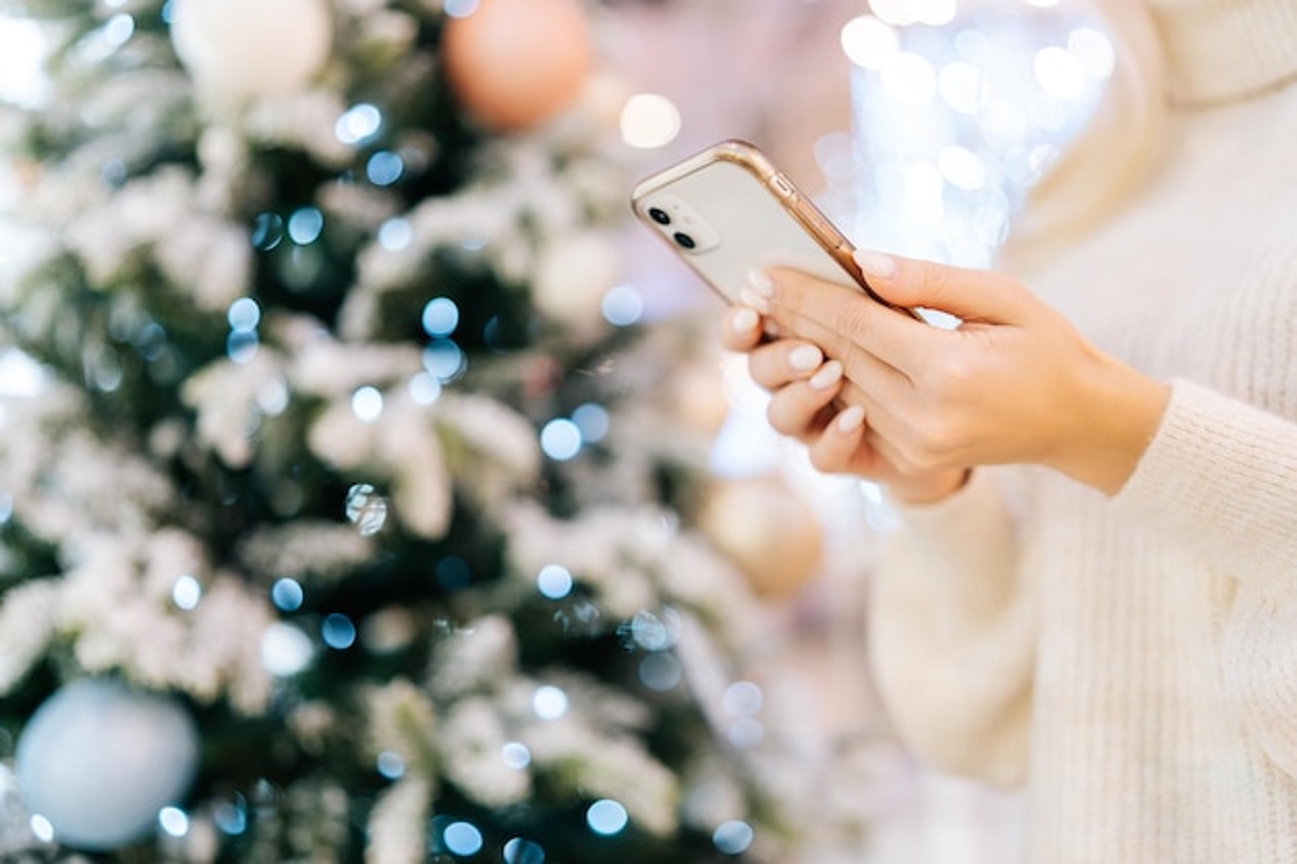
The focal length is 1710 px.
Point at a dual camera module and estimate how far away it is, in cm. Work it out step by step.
Location: (680, 222)
Edges: (647, 199), (717, 245)
Size in pixels = √((717 - 647)² + (245 - 199)²) = 84 px
True size ≈ 3.3 cm
Depth = focal length × true size / size in pixels = 1710 × 3.3 / 84 = 67.2 cm
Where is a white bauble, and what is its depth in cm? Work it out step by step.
Location: (104, 761)
Edges: (23, 792), (195, 728)
Size in pixels = √((195 - 23)² + (792 - 728)²) = 184 px
True size ≈ 8.7 cm
Depth = focal length × true size / size in pixels = 1710 × 8.7 / 184 = 80.9 cm
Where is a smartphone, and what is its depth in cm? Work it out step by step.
Location: (742, 220)
Edges: (637, 183), (889, 303)
Size in pixels = √((889 - 637)² + (303 - 183)²) = 279 px
True size ≈ 10.6 cm
Depth = focal length × true size / size in pixels = 1710 × 10.6 / 279 = 65.0 cm
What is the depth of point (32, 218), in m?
0.845
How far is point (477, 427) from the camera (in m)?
0.900
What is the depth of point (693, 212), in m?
0.664
